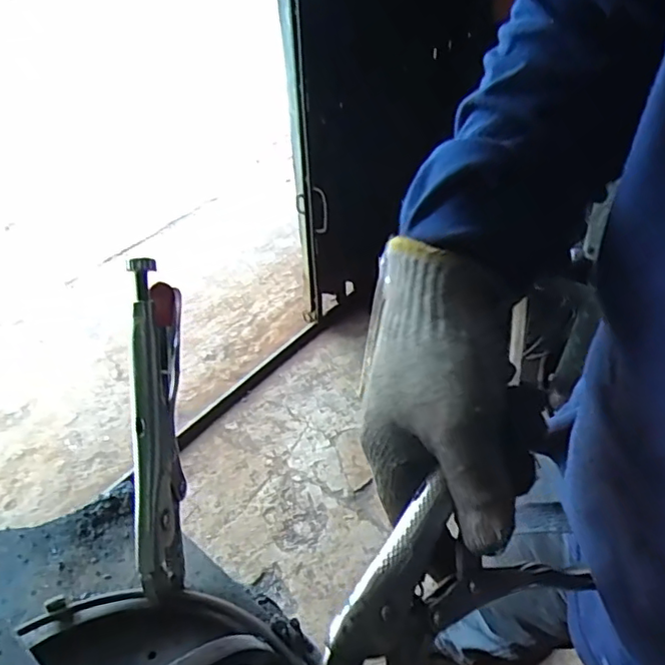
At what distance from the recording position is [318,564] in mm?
1219

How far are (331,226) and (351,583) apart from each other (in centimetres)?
89.5

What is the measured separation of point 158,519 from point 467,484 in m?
0.165

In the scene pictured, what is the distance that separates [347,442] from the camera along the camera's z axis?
145.1 centimetres

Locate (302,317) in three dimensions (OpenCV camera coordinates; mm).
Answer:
(-92, -45, 1794)

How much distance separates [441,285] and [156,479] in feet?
0.589

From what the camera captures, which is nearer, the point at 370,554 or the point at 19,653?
the point at 19,653

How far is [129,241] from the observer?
2727mm

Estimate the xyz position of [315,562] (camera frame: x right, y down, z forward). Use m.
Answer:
(-0.035, 0.490, 1.223)

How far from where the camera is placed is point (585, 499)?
1.009 ft

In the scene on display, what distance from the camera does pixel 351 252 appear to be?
1.685 metres

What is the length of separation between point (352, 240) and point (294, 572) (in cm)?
89.3

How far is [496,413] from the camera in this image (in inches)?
9.76

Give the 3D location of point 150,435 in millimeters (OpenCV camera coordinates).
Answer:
(-96, 54, 303)

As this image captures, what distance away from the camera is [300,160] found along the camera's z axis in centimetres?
149.8

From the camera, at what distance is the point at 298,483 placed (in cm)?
137.4

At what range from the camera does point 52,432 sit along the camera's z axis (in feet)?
5.415

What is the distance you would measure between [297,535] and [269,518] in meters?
0.079

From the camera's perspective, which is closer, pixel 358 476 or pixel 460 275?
pixel 460 275

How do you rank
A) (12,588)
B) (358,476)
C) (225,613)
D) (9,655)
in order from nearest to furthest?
(9,655), (225,613), (12,588), (358,476)

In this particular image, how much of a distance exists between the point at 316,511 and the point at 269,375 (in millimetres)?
451

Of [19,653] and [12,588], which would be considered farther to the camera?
[12,588]

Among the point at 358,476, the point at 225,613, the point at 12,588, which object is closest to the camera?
the point at 225,613
